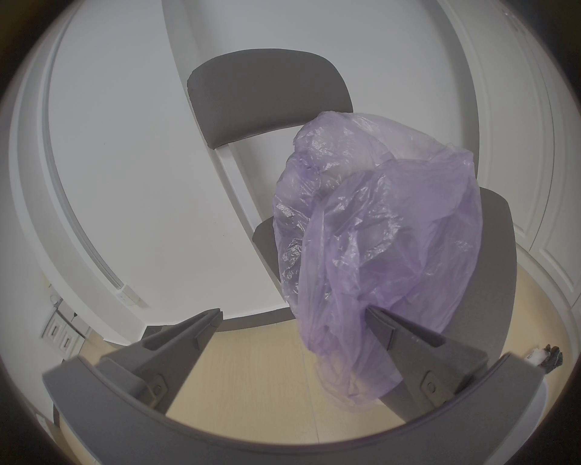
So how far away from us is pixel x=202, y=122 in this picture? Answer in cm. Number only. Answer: 22
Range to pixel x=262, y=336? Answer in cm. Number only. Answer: 54
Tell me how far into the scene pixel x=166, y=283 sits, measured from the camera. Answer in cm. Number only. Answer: 43
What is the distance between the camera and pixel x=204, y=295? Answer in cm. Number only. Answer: 47
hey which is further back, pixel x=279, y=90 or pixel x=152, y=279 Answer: pixel x=152, y=279
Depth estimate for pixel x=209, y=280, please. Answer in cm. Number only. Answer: 44
